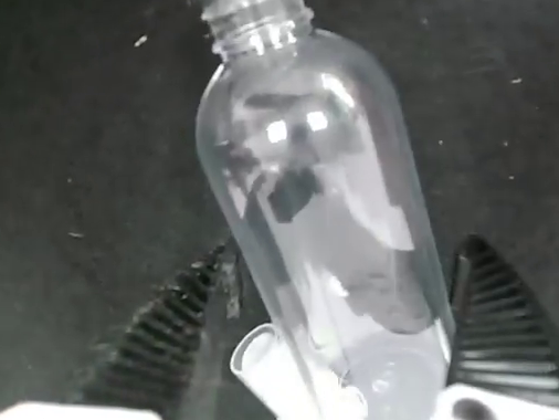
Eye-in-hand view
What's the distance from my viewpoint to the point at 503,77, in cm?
12.1

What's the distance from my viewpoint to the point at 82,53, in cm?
12.1

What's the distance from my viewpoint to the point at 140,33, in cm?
11.9

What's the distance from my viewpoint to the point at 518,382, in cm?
8.4

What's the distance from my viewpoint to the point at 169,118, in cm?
12.8

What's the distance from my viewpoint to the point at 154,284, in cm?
15.0

